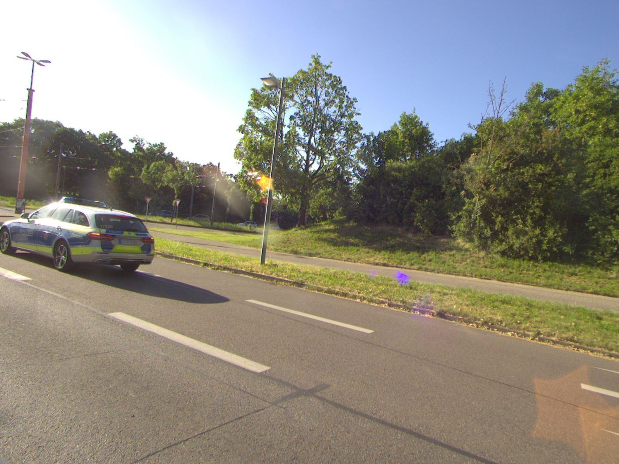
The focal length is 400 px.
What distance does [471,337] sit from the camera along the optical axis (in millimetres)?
7570

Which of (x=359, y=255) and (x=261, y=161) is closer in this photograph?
(x=359, y=255)

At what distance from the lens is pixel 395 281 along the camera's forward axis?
12.3 m

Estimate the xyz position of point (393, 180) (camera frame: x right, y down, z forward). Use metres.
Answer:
(5.06, -3.01, 24.29)

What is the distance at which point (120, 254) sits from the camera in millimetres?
8668

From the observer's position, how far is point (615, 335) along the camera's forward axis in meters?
7.88

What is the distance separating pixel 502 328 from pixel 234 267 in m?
8.22

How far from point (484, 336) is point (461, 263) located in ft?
32.7

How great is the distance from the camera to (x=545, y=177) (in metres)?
17.9

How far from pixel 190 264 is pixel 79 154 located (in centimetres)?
6578

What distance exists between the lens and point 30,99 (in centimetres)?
3446

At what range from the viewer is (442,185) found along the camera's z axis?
2186 centimetres

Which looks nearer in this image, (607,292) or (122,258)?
(122,258)

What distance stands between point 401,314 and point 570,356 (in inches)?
132

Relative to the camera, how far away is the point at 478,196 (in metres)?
18.7

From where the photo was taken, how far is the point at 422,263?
56.8 feet

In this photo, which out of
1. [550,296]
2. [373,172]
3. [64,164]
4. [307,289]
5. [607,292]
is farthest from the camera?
[64,164]

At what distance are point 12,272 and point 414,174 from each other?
19.5 m

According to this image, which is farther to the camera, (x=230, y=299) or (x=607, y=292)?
(x=607, y=292)

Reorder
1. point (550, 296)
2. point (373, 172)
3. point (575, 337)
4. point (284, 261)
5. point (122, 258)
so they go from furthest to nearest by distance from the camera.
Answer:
1. point (373, 172)
2. point (284, 261)
3. point (550, 296)
4. point (122, 258)
5. point (575, 337)

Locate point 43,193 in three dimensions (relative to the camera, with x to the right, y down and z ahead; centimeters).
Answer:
(-4497, -625, 6923)

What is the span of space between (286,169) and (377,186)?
565 cm

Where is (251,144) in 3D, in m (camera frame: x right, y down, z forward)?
(-3.56, -5.19, 24.97)
